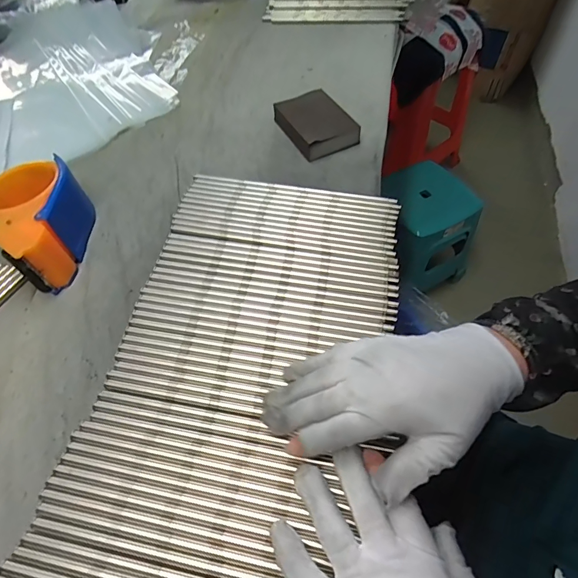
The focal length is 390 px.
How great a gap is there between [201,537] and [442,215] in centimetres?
96.2

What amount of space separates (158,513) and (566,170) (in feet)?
5.791

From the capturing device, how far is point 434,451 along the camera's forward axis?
0.227 m

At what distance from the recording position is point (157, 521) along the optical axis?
25.3cm

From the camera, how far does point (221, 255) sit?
0.376m

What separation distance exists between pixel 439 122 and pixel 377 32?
3.691ft

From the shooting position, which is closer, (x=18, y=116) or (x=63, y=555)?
(x=63, y=555)

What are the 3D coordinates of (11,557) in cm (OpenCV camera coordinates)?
(-17.5, 17.0, 24.6)

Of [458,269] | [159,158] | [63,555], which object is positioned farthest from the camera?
[458,269]

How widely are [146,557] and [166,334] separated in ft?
0.515

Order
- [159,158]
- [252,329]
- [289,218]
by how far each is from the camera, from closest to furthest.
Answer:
[252,329] < [289,218] < [159,158]

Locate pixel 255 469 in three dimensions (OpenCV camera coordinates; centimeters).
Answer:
(-2.3, 12.4, 26.6)

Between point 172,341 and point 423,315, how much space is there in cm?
85.7

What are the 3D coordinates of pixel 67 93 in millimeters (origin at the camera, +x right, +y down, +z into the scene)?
(-319, -283, 563)

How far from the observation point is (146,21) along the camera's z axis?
2.338 ft

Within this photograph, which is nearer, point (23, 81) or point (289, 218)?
point (289, 218)

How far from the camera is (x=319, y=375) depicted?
10.68 inches

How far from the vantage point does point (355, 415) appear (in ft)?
0.786

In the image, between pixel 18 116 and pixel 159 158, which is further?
pixel 18 116

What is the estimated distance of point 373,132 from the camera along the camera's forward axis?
48.1cm

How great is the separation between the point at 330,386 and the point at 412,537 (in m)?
0.095

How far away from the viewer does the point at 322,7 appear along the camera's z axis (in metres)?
0.683

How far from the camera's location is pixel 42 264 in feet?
1.119
